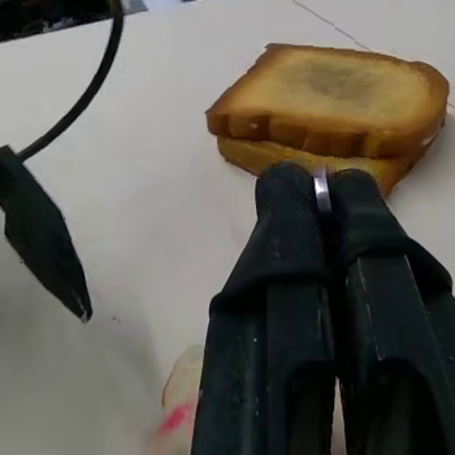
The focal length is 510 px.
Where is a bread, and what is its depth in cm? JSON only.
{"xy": [321, 102], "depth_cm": 31.4}
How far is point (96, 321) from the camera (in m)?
0.239
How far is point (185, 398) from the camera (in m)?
0.193
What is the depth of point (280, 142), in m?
0.309
